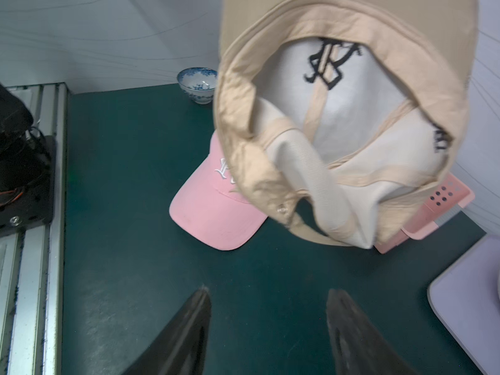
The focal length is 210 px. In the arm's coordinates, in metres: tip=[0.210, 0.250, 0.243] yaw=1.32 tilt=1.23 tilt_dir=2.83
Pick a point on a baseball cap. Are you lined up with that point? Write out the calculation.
Baseball cap: at (340, 114)
Spot straight below the gripper: (232, 363)
Offset right in the image ≈ 0.072 m
Offset up in the image ≈ 0.161 m
Image right, in the arm's axes = (cos(yaw), sin(yaw)) = (cos(1.32), sin(1.32)) = (0.248, 0.969)
Image up, in the arm's axes = (-sin(yaw), cos(yaw)) = (-0.969, 0.248)
Move = offset right × image right + offset up × image up = 0.072 × (0.248, 0.969) + 0.161 × (-0.969, 0.248) = (-0.138, 0.110) m
Goal = tip + move = (0.210, 0.250) + (-0.138, 0.110) = (0.072, 0.360) m
Distance to move = √((-0.138)² + 0.110²) = 0.176 m
Lined up (within 0.02 m)? 0.176 ≥ 0.02, so no
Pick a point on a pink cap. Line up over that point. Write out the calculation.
Pink cap: at (214, 201)
Spot straight below the gripper: (232, 363)
Offset right in the image ≈ -0.057 m
Offset up in the image ≈ 0.204 m
Image right, in the arm's axes = (cos(yaw), sin(yaw)) = (cos(1.32), sin(1.32)) = (0.248, 0.969)
Image up, in the arm's axes = (-sin(yaw), cos(yaw)) = (-0.969, 0.248)
Move = offset right × image right + offset up × image up = -0.057 × (0.248, 0.969) + 0.204 × (-0.969, 0.248) = (-0.212, -0.005) m
Goal = tip + move = (0.210, 0.250) + (-0.212, -0.005) = (-0.002, 0.245) m
Distance to move = √((-0.212)² + (-0.005)²) = 0.212 m
Lined up already (within 0.02 m)? 0.212 ≥ 0.02, so no
